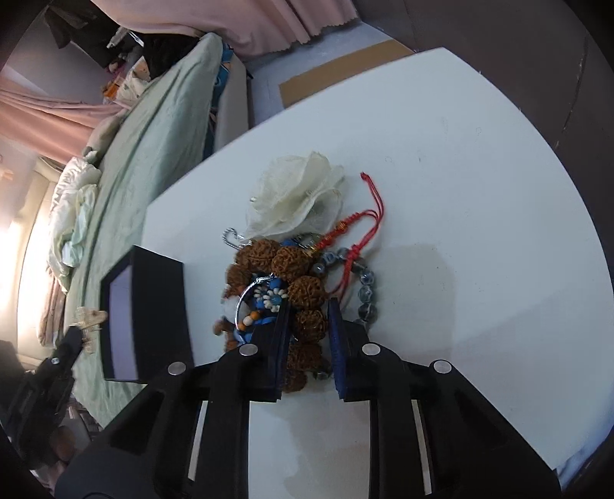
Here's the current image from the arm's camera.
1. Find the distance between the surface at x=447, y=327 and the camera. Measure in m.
0.104 metres
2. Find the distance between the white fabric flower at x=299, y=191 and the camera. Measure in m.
0.137 metres
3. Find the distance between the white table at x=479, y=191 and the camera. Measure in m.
0.113 metres
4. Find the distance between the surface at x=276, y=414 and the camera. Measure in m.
0.129 metres
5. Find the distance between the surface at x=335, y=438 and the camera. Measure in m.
0.107 metres
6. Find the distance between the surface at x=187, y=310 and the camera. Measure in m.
0.195 metres
